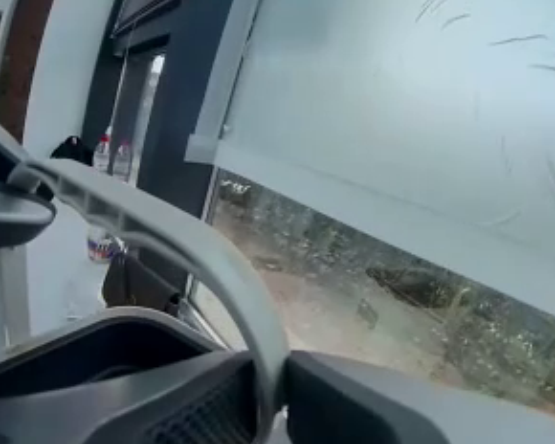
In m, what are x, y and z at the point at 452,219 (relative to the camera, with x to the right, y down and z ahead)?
(0.166, -0.002, 0.251)

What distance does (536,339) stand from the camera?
0.21 meters

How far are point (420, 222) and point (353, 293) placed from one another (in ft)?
0.44

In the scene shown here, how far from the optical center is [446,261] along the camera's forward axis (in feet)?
0.83

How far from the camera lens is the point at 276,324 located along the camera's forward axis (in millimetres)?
102

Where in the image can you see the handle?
[188,247]

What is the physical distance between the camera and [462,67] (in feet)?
0.78

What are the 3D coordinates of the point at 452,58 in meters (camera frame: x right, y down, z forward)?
(0.176, -0.164, 0.242)

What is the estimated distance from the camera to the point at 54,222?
824mm

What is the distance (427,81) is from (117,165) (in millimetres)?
1141

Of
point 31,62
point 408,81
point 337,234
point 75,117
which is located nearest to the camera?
point 408,81

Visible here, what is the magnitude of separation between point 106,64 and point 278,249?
3.768 feet

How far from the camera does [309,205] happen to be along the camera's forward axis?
0.37 m

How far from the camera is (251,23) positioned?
463 millimetres

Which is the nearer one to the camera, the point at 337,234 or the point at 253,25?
the point at 337,234

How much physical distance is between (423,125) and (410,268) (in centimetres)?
15.5

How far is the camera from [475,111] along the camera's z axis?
0.759ft

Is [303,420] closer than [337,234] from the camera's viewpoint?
Yes
